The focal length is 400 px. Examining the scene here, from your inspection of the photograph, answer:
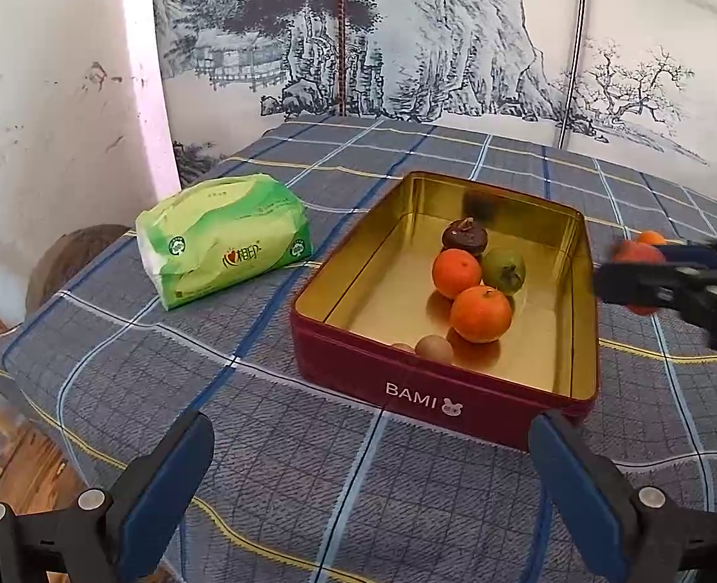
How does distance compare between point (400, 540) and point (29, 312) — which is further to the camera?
point (29, 312)

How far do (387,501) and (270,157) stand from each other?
50.7 centimetres

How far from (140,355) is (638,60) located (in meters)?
0.97

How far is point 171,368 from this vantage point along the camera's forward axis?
0.24m

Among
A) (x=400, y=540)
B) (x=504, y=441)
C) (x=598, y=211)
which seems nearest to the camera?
(x=400, y=540)

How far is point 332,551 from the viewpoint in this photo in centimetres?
16.4

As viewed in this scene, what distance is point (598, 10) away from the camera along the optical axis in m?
0.55

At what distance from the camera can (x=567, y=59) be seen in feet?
2.12

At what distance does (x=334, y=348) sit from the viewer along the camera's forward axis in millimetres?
213

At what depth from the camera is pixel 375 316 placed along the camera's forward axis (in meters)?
0.29

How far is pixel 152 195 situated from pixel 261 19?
0.60 m

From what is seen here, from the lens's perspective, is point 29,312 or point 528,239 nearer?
point 528,239

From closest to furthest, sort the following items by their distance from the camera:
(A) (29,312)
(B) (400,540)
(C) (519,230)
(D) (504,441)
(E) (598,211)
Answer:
(B) (400,540) < (D) (504,441) < (C) (519,230) < (E) (598,211) < (A) (29,312)

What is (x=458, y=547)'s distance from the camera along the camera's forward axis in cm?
15.8

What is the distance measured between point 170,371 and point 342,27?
0.78m

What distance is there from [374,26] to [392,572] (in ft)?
2.88

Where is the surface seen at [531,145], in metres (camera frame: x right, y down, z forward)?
(0.319, -0.272, 0.653)

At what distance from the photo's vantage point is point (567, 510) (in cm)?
7.6

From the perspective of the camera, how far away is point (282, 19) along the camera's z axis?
0.71m

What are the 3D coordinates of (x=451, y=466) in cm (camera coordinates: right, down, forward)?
(4.9, 9.4, 19.5)

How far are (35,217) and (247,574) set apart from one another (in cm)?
90.0

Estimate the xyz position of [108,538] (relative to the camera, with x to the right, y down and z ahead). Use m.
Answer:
(-0.049, 0.047, 0.055)

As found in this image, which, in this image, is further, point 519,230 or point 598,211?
point 598,211
